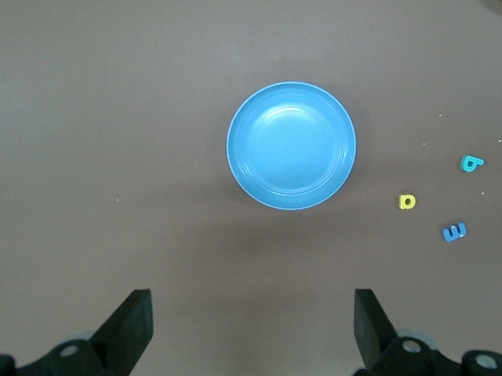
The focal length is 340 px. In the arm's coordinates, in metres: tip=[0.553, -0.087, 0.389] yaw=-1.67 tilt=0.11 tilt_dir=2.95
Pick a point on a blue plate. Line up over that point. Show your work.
Blue plate: at (291, 146)
Spot straight below the gripper: (271, 157)
Error right in the image: about 0.031 m
Error up in the image: about 0.016 m
Image right, in the arm's axes = (cos(yaw), sin(yaw)) = (cos(-1.67), sin(-1.67)) = (-0.099, -0.995)
Image up, in the arm's axes = (-sin(yaw), cos(yaw)) = (0.995, -0.099)
Move = error right * image right + error up * image up = 0.031 * (-0.099, -0.995) + 0.016 * (0.995, -0.099) = (0.013, -0.032) m
Goal = tip + move = (0.553, -0.087) + (0.013, -0.032) = (0.566, -0.119) m
Distance to move = sqrt(0.013^2 + (-0.032)^2) = 0.035 m
Lined up before moving (within 0.02 m)? 0.035 >= 0.02, so no
